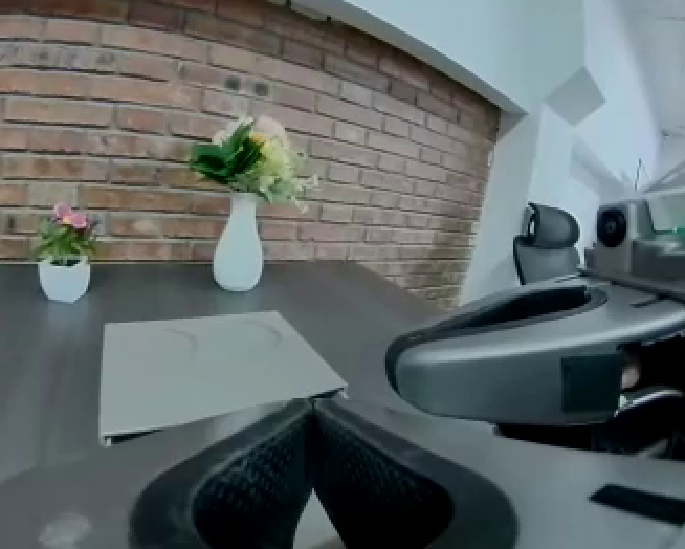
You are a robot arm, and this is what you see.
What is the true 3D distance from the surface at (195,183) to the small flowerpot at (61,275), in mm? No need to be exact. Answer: 360 mm
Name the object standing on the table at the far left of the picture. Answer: a small potted plant with pink flowers
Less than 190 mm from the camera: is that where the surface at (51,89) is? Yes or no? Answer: no
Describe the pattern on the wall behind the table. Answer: rows of reddish-brown bricks
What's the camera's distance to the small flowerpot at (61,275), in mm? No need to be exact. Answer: 399 mm
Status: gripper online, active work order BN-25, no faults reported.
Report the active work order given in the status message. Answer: BN-25
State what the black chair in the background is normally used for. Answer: It is normally used for sitting on.
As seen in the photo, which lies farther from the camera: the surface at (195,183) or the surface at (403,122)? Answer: the surface at (403,122)
